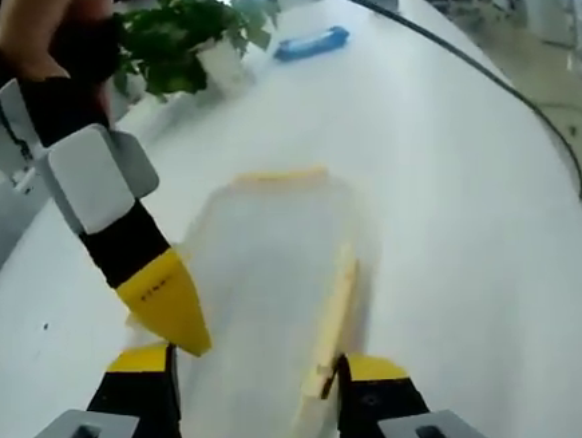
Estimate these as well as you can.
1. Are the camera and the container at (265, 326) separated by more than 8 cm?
yes
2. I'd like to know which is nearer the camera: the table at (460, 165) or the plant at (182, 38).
the table
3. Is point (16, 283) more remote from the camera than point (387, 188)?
yes
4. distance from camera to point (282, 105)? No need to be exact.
roughly 42 cm
